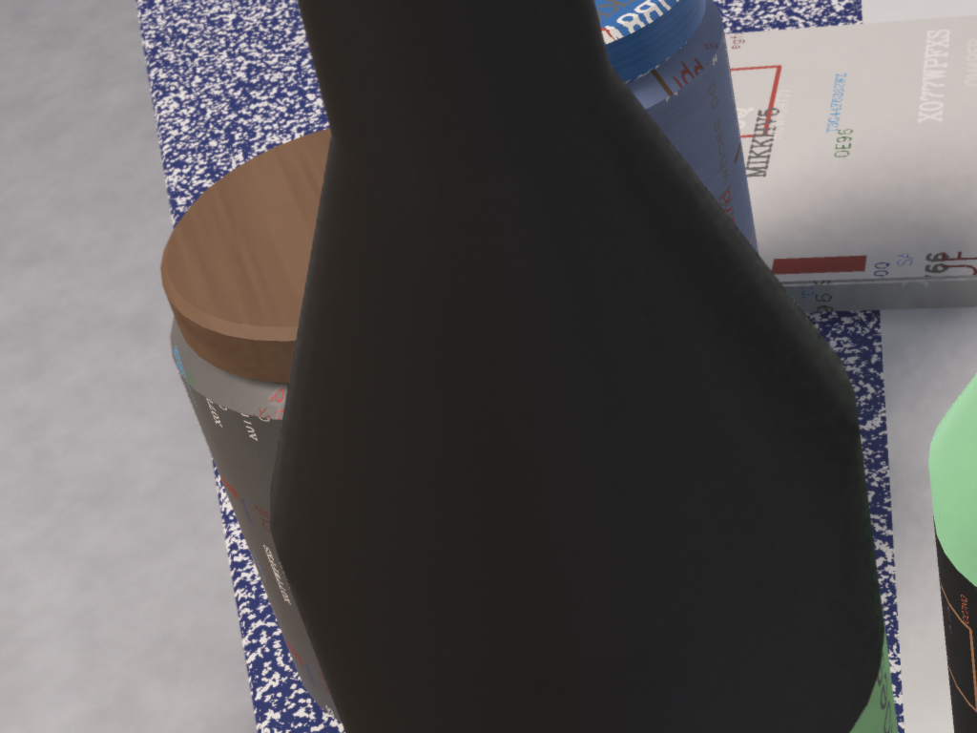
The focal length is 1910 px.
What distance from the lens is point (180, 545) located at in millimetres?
1541

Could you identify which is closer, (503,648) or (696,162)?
(503,648)

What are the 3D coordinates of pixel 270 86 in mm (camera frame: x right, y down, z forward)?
(-85, -109, 742)

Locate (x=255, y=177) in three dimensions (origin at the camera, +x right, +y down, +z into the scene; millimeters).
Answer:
(-53, -43, 434)

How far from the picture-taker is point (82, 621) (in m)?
1.494

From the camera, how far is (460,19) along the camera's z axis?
19.1 centimetres

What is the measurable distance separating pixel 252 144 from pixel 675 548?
518 millimetres

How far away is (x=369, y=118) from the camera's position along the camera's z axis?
0.657 feet

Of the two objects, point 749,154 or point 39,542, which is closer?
point 749,154

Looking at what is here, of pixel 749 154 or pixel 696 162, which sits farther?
pixel 749 154

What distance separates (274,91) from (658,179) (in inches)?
21.39

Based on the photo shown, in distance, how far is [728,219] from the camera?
0.227 meters

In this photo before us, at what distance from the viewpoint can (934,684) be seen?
440 millimetres

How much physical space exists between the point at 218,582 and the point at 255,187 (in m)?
1.098

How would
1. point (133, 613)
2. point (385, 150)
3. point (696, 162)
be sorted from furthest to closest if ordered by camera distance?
point (133, 613) > point (696, 162) > point (385, 150)

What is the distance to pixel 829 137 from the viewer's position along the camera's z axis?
610 millimetres

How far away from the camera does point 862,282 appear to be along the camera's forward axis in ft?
1.801

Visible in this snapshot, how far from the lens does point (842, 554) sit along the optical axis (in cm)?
23.0

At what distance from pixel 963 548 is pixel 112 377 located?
146.6cm

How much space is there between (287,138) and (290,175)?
0.280 meters

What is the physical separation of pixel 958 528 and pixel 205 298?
0.159 meters

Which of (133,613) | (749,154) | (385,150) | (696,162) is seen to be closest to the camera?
(385,150)

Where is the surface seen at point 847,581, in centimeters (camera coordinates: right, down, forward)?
(4.4, 2.6, 23.3)
